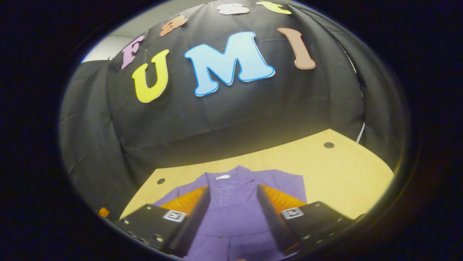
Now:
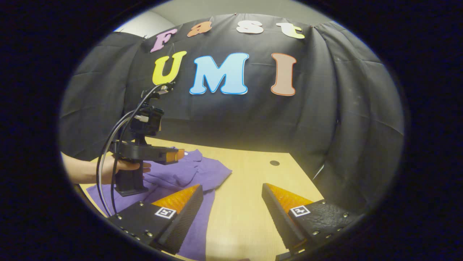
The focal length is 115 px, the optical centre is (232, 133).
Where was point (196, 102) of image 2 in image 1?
[211, 105]
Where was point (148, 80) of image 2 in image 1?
[133, 100]
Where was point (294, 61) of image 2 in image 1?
[299, 33]
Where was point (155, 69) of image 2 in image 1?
[136, 84]
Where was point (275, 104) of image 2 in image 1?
[303, 80]
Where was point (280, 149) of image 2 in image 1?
[321, 128]
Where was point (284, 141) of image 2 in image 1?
[324, 119]
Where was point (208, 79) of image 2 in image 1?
[216, 70]
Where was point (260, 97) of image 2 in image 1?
[286, 77]
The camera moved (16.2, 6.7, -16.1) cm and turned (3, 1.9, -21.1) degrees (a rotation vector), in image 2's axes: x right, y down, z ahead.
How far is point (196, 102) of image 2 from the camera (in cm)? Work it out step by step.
In image 1: (211, 105)
Lens distortion: too large to triangulate
Depth by eye ≈ 63.8 cm
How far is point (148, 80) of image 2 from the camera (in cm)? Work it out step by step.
In image 1: (133, 100)
Lens distortion: too large to triangulate
Depth by eye ≈ 62.9 cm
